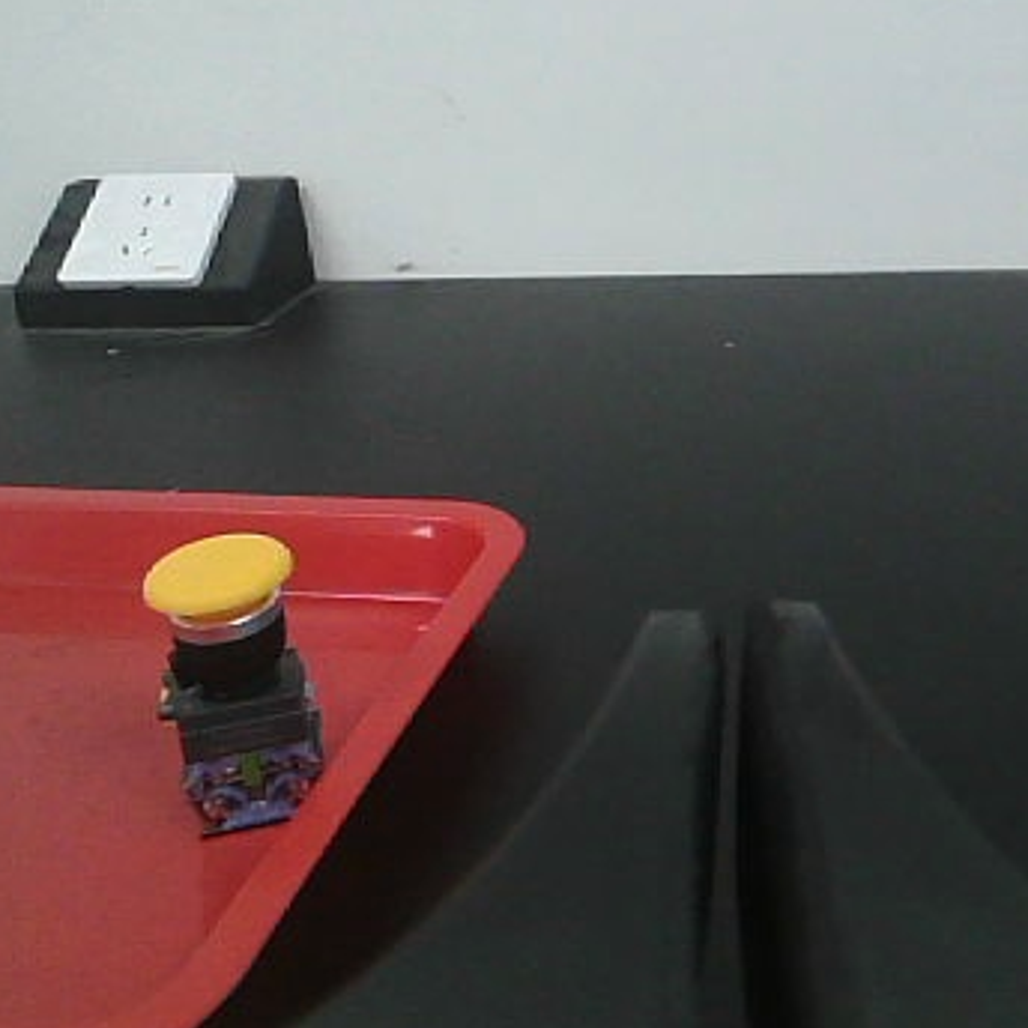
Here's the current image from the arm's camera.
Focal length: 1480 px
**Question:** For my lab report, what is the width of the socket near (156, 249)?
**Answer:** about 89 millimeters

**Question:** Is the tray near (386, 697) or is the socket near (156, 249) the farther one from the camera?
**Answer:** the socket

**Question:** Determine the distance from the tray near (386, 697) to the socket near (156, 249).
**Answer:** about 532 millimeters

